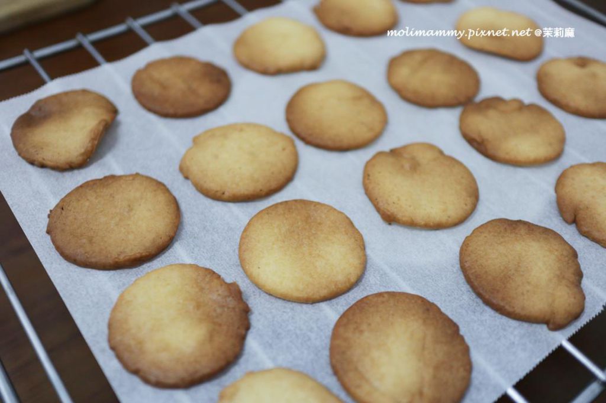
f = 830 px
the baked cookie near <179, 325> width estimate:
50 millimeters
